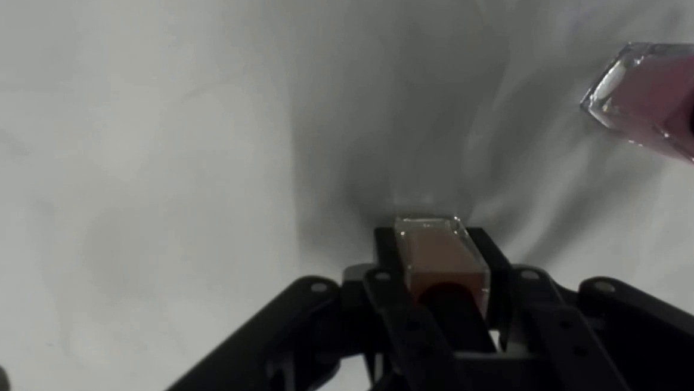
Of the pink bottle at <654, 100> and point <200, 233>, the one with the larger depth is point <200, 233>.
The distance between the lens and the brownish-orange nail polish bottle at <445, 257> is 0.143m.
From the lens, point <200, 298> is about 0.194m away.
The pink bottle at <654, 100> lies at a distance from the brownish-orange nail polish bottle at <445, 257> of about 0.076m.
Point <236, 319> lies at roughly 0.198m from the camera.
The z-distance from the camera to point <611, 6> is 0.148m.
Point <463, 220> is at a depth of 0.177m.
